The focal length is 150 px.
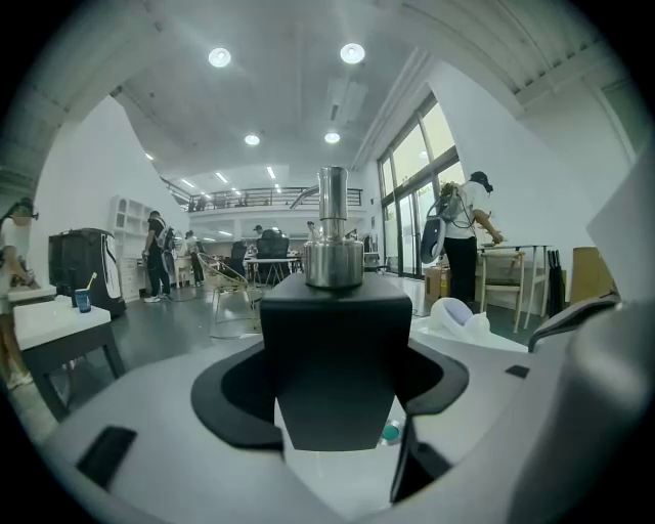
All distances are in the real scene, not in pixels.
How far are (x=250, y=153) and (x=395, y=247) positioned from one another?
6.610 meters

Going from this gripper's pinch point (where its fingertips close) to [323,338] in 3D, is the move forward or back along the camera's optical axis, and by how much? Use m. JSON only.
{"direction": "back", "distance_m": 0.040}

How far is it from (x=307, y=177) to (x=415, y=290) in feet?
19.834

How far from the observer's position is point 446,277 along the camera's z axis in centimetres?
181.0

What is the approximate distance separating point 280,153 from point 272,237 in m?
5.058

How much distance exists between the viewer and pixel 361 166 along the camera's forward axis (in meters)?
5.940

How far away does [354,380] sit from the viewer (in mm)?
72

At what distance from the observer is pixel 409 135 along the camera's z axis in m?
3.435

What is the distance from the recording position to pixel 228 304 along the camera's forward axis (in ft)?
6.723

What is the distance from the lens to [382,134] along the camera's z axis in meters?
4.053

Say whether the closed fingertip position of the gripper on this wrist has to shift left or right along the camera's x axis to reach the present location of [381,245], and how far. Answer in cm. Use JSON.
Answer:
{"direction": "right", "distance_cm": 186.1}

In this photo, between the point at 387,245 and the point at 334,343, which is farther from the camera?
the point at 387,245

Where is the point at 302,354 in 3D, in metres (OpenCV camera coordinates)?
(-0.014, 0.049, 0.070)

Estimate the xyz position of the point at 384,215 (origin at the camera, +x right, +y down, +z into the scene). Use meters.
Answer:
(2.011, -1.597, 5.390)

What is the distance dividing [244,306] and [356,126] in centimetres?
605.8

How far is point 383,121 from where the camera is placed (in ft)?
11.475

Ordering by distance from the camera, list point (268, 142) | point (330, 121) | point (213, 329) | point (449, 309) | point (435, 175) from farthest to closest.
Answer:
point (268, 142) → point (330, 121) → point (435, 175) → point (213, 329) → point (449, 309)

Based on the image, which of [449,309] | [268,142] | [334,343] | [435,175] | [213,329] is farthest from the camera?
[268,142]

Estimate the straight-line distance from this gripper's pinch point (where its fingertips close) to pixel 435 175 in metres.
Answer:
4.045

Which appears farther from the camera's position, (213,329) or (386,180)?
(386,180)

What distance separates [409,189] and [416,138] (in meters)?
1.455

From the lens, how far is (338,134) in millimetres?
4469

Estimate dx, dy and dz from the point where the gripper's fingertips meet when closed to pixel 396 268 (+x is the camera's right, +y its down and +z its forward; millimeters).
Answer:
(2162, 267, 4654)

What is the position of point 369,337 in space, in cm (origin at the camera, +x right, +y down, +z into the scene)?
(2.0, 3.9, 7.0)

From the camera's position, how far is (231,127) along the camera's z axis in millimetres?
3925

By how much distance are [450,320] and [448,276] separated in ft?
6.548

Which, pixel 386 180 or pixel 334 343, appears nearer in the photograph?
pixel 334 343
